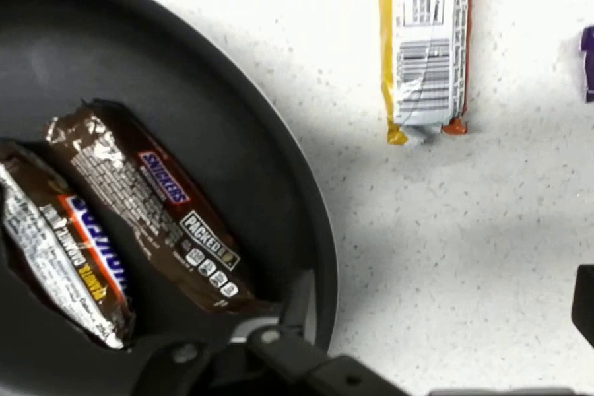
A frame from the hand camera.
how big is the brown wrapper at <131, 172> lengthwise -> 12.8cm end to end.
Looking at the brown wrapper at <131, 172>, how wide is it? -> Around 3.8cm across.
What's the camera's distance to the brown wrapper at <131, 172>? -> It's 22.9cm away.
How far away from the viewer does the black pan at <28, 387> sit? -> 29.1cm, roughly.
If you measured straight from the brown wrapper at <131, 172> to the black pan at <28, 387> with a ruler, what would you get? -> 16.4cm or so.
